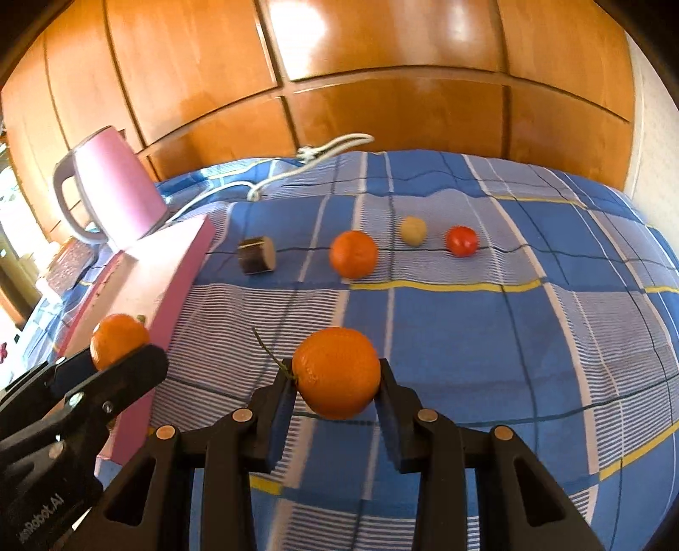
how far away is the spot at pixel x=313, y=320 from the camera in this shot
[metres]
0.190 m

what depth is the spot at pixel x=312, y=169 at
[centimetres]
38.2 cm

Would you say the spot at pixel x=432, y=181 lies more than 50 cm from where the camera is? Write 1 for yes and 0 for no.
0

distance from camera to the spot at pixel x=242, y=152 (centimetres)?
44.5 cm

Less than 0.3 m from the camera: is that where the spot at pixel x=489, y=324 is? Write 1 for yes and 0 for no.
1

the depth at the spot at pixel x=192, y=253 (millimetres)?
254 mm

